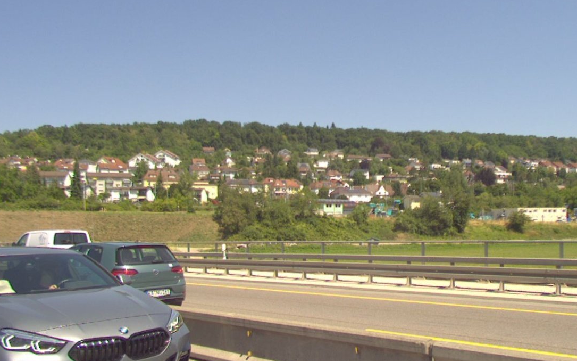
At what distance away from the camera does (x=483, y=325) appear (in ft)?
27.9

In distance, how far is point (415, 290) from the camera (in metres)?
13.7

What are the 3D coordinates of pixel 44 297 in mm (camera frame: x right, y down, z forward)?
(-2523, 1191, 5574)

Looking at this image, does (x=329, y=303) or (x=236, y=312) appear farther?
(x=329, y=303)

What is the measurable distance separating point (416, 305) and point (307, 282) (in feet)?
18.9

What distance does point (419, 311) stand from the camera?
1040cm

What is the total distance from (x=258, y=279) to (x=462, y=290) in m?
7.63

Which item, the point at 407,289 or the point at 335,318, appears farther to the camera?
the point at 407,289

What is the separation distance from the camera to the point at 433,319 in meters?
9.31

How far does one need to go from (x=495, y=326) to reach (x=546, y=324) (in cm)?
89

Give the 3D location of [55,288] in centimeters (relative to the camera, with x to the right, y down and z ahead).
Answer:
(-252, 114, 582)

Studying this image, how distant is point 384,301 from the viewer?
12.3 metres

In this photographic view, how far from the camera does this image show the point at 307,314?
10109 millimetres

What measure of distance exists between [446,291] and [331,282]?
161 inches

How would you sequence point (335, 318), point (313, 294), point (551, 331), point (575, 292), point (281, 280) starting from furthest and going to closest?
point (281, 280), point (313, 294), point (575, 292), point (335, 318), point (551, 331)

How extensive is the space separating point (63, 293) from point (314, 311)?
5.70 meters

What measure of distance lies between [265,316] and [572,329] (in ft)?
17.7

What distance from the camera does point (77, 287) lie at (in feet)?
20.4

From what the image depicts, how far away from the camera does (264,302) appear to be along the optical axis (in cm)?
1246

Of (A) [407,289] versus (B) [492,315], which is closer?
(B) [492,315]

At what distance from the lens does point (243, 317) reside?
32.8 ft

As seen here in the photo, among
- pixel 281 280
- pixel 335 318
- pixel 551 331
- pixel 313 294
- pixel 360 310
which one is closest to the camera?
pixel 551 331

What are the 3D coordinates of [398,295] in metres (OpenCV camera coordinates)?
(2.85, 2.88, 13.45)
